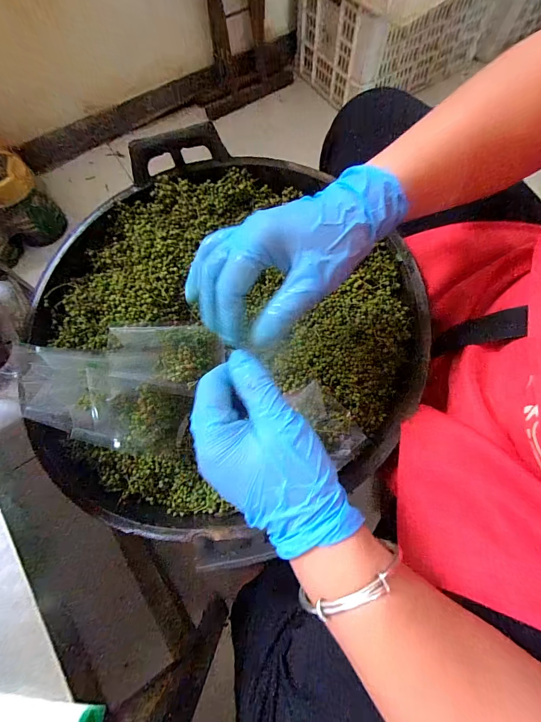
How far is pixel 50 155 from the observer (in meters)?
0.952

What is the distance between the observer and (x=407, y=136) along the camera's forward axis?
0.245 metres

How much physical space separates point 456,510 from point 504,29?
147.5cm

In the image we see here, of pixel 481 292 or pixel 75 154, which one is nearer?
pixel 481 292

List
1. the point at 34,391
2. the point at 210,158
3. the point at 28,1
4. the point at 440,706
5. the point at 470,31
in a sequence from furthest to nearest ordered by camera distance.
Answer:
the point at 470,31
the point at 28,1
the point at 210,158
the point at 34,391
the point at 440,706

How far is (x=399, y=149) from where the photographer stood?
0.800 feet

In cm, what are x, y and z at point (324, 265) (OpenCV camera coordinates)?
(3.5, -6.3, 21.0)

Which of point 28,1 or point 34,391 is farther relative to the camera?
point 28,1

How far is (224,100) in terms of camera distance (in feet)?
3.343

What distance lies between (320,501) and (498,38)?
1541mm

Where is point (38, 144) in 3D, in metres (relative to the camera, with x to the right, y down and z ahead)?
(-0.658, -0.613, 0.910)

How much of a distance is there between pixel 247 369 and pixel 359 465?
0.186m

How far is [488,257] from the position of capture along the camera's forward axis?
0.334 metres

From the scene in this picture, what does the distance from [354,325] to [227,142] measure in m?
1.027

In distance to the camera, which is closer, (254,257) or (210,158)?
(254,257)

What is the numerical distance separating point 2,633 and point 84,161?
113.1 cm

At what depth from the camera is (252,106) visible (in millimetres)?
1029

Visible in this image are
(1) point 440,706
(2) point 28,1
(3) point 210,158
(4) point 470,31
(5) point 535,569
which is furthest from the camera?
(4) point 470,31

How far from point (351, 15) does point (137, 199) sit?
2.829 feet

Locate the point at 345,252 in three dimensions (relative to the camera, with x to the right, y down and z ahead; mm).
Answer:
(50, -72, 212)

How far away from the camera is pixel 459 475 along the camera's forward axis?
282 mm

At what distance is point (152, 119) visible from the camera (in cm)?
96.0

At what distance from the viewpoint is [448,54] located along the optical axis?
3.244 ft
